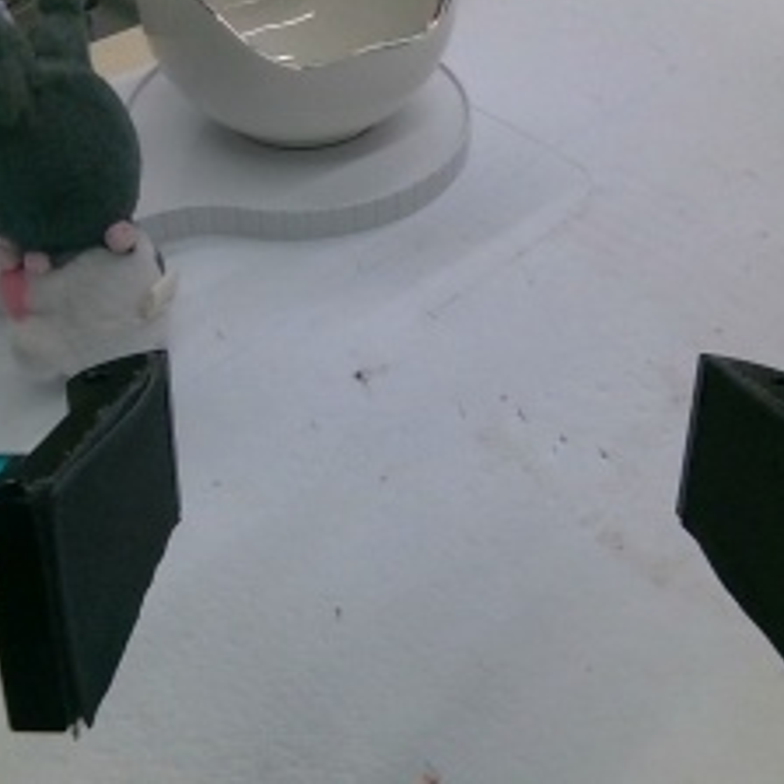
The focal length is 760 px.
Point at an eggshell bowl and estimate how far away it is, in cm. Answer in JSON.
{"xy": [299, 33], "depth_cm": 36.2}
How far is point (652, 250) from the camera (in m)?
0.32
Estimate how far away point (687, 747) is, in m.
0.20
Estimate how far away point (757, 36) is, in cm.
44.7
